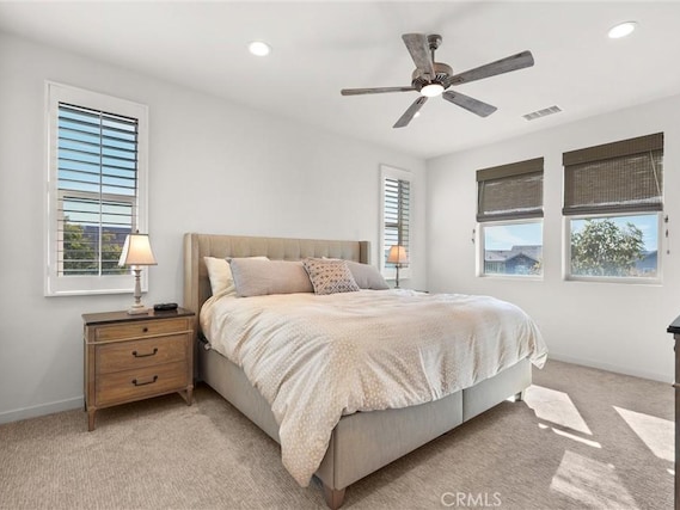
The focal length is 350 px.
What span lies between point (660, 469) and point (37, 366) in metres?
4.02

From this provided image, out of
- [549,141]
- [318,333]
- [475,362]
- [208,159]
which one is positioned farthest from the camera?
[549,141]

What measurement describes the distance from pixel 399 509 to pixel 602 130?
4114mm

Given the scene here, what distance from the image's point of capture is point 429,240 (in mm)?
5484

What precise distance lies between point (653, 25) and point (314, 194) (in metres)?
3.17

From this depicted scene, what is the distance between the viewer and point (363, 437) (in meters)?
1.68

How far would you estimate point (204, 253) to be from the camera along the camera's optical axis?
10.7 ft

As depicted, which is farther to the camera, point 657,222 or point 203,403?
point 657,222

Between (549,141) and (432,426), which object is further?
(549,141)

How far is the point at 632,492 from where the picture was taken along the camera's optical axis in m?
1.71

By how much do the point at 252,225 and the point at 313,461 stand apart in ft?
8.55

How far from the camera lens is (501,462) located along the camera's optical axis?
1.98 m

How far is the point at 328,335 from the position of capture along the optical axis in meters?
1.71

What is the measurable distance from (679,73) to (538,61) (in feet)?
4.19

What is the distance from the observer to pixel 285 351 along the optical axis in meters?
1.87

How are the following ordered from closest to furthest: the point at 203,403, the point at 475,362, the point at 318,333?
1. the point at 318,333
2. the point at 475,362
3. the point at 203,403

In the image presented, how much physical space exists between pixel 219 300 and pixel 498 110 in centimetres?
331

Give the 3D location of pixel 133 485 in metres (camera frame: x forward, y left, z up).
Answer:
(1.80, 1.04, -1.16)

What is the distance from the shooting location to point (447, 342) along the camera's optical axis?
203cm

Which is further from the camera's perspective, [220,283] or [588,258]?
[588,258]

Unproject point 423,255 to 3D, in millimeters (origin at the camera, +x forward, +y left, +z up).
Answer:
(5491, -1314, 0)

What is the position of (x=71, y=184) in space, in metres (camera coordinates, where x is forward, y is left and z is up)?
(2.73, 2.04, 0.53)

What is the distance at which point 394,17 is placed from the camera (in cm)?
225
